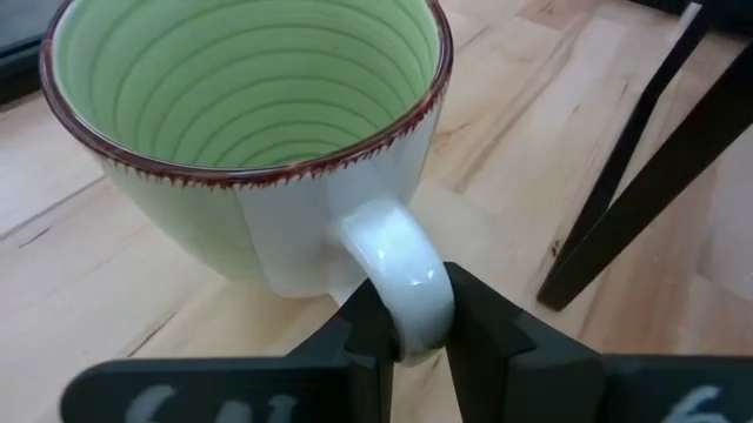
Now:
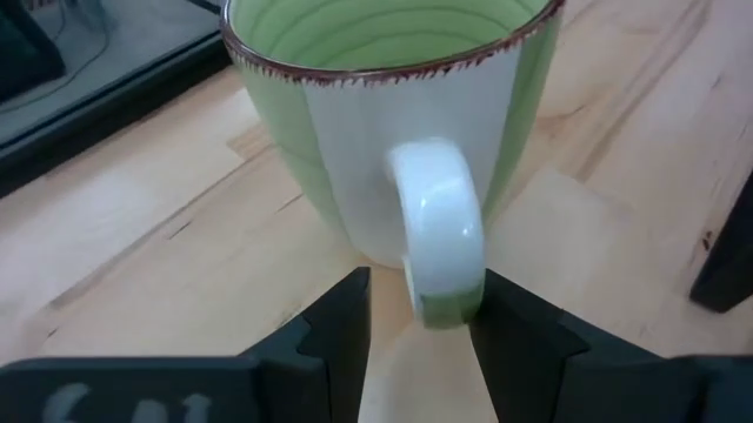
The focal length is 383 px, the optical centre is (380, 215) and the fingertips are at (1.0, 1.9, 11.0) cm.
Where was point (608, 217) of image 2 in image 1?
[478, 227]
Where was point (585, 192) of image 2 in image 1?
[463, 204]
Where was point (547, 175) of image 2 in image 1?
[430, 188]
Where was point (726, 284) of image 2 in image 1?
[562, 285]
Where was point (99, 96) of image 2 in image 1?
out of view
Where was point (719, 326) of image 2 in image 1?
[559, 323]
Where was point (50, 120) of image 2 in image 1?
out of view
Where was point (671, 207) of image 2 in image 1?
[530, 219]
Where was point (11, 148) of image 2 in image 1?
out of view
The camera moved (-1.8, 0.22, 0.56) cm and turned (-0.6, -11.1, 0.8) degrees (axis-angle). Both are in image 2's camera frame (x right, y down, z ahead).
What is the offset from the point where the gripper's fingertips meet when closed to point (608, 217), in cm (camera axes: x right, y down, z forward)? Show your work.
Match in image 1: (478, 227)
Lens distortion: small
With the camera's turn undone = (478, 227) rotated by (0.6, 11.1, -0.8) degrees = (562, 222)
Parallax in x = 562 - 608 = -46 px
Pixels from centre = 562 - 380 = 182 px
Depth = (focal length × move right - pixels from centre × move ahead) / parallax = (383 × (-1.8) - 182 × 0.56) / (-46) = (-689.4 - 101.92) / (-46) = -791.32 / (-46) = 17.2 cm
Right of the camera ≈ 10.4 cm
Down from the camera ≈ 0.1 cm
From the fingertips = (right, down, depth) - fingertips = (10.4, 0.1, 17.2) - (1.0, 1.9, 11.0) = (9.4, -1.8, 6.2) cm
Would the fingertips close on that exact spot? no
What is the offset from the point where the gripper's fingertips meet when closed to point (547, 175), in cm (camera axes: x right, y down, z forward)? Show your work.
Match in image 1: (430, 188)
Lens distortion: small
With the camera's turn undone = (430, 188) rotated by (0.6, 11.1, -0.8) degrees = (508, 181)
Parallax in x = 508 - 547 = -39 px
Pixels from centre = 508 - 380 = 128 px
Depth = (focal length × move right - pixels from centre × move ahead) / parallax = (383 × (-1.8) - 128 × 0.56) / (-39) = (-689.4 - 71.68) / (-39) = -761.08 / (-39) = 19.5 cm
Right of the camera = (x - centre x) × depth / focal length = (547 - 380) × 19.5 / 383 = 8.5 cm
Down from the camera = (y - centre y) × depth / focal length = (175 - 215) × 19.5 / 383 = -2.0 cm
From the fingertips = (right, down, depth) - fingertips = (8.5, -2.0, 19.5) - (1.0, 1.9, 11.0) = (7.5, -3.9, 8.5) cm
Would the fingertips close on that exact spot? no
